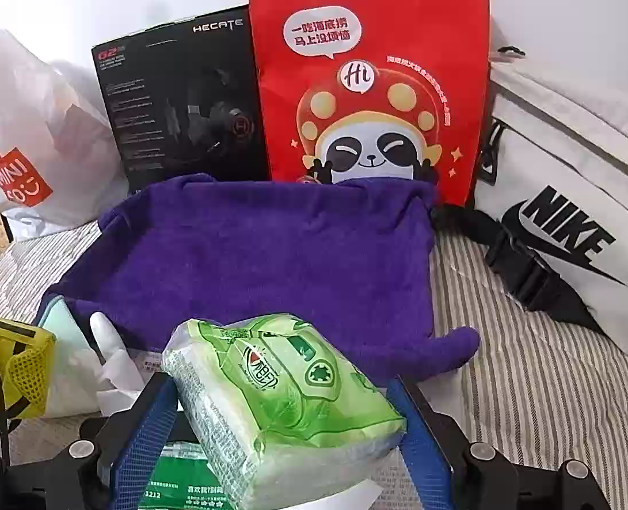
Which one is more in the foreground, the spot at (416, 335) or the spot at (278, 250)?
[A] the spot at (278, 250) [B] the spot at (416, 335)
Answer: [B]
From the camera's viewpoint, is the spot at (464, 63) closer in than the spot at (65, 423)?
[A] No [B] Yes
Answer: [A]
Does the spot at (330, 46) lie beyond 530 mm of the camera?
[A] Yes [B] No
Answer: [B]
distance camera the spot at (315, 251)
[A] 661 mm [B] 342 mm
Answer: [B]
